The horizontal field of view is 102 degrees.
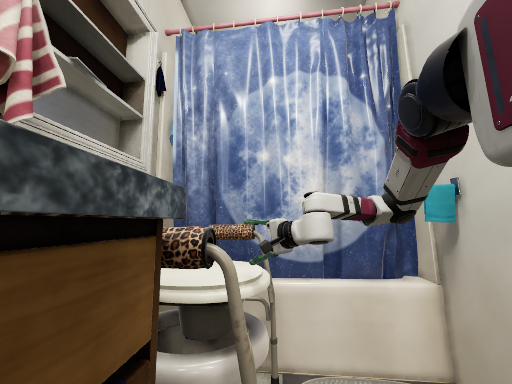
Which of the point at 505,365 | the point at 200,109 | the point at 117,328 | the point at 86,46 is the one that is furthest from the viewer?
the point at 200,109

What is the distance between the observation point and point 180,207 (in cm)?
33.4

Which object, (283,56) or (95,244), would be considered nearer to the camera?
(95,244)

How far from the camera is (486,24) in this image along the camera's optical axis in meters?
0.215

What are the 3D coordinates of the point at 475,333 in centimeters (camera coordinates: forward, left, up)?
(84.2, -88.5, -57.1)

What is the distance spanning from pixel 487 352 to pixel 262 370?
0.930 meters

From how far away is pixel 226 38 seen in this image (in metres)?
1.390

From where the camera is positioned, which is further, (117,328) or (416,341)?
(416,341)

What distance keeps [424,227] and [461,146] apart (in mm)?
936

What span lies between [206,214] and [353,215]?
935mm

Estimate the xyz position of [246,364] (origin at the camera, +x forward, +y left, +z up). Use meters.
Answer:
(0.351, 0.016, -0.290)

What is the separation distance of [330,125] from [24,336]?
1374mm

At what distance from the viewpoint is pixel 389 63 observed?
124.0 cm

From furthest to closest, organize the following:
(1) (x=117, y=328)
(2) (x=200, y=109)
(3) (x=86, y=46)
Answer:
1. (2) (x=200, y=109)
2. (3) (x=86, y=46)
3. (1) (x=117, y=328)

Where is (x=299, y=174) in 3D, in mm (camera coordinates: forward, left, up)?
(1199, -250, 100)

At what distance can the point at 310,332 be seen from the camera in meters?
1.051

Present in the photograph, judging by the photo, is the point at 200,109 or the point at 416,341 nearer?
the point at 416,341

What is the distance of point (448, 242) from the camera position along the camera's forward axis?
3.159 ft

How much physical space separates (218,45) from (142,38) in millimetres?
455

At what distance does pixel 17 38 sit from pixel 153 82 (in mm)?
769

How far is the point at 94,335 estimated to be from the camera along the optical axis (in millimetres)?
205

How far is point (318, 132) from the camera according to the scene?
4.006ft

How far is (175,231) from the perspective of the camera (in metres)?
0.388
